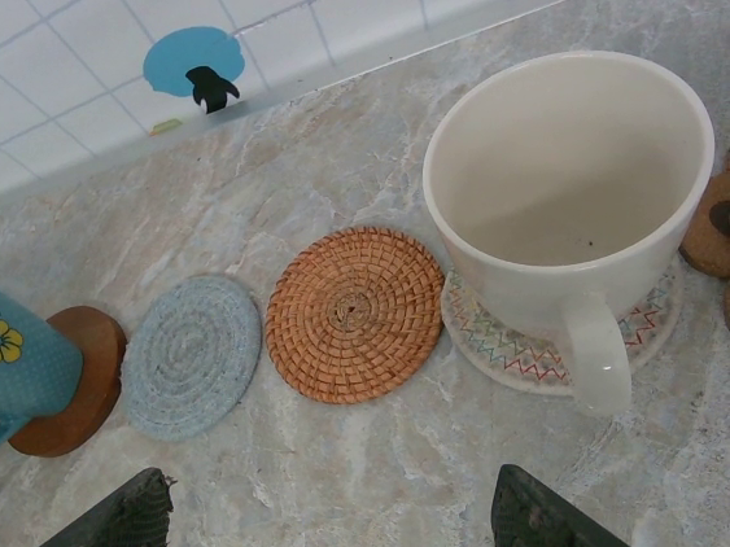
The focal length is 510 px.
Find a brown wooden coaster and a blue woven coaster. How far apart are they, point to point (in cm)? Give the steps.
Brown wooden coaster: at (99, 375), depth: about 34.0 cm
Blue woven coaster: at (191, 358), depth: about 31.8 cm
Offset across the image: about 6.9 cm
Depth offset = 34.0 - 31.8 = 2.2 cm
Total distance = sqrt(offset across the image^2 + depth offset^2) = sqrt(6.9^2 + 2.2^2) = 7.2 cm
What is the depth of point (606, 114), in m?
0.175
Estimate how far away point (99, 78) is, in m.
0.431
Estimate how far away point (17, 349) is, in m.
0.291
